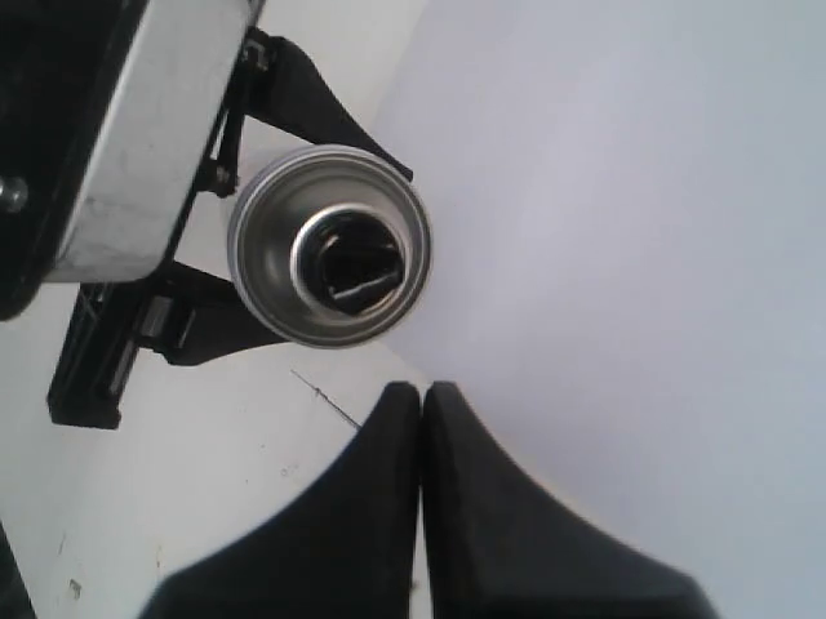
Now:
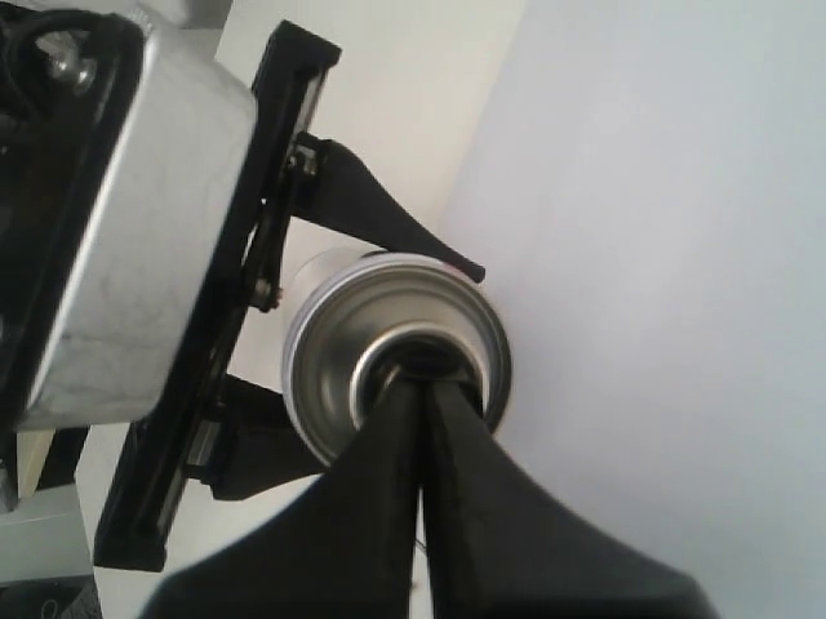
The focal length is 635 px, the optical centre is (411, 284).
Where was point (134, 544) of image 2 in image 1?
[92, 404]
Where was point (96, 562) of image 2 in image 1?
[53, 420]
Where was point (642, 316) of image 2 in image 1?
[542, 212]
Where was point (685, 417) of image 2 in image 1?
[571, 290]
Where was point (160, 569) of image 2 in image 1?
[114, 428]
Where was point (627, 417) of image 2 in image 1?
[526, 292]
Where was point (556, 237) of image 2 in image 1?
[473, 145]
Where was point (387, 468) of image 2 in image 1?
on the gripper
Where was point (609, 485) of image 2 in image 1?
[509, 346]
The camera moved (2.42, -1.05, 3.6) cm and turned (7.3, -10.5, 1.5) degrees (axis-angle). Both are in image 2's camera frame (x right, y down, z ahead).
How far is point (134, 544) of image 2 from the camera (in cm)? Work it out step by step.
In image 1: (92, 404)
Lens distortion: small
Corrected for the turn = (92, 404) rotated by (-7.3, 10.5, -1.5) degrees = (223, 485)
Disparity in x = 223 - 134 = 89 px
Pixels from centre = 223 - 411 = -188 px
Depth = (focal length * move right - pixels from centre * move ahead) / disparity = (635 * 2.42 - (-188) * 3.6) / 89 = (1536.7 - (-676.8)) / 89 = 2213.5 / 89 = 24.9 cm
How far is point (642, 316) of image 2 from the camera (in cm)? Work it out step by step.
In image 1: (542, 212)
Lens distortion: small
Corrected for the turn = (542, 212) rotated by (-7.3, 10.5, -1.5) degrees = (667, 287)
Disparity in y = 287 - 316 = -29 px
Pixels from centre = 287 - 284 = 3 px
Depth = (focal length * move down - pixels from centre * move ahead) / disparity = (635 * (-1.05) - 3 * 3.6) / (-29) = (-666.75 - 10.8) / (-29) = -677.55 / (-29) = 23.4 cm
